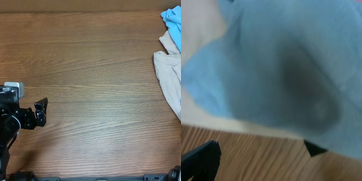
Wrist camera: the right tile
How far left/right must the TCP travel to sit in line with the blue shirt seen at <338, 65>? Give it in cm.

Right 4.0 centimetres

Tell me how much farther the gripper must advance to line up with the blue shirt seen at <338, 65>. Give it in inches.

About 3.2 inches

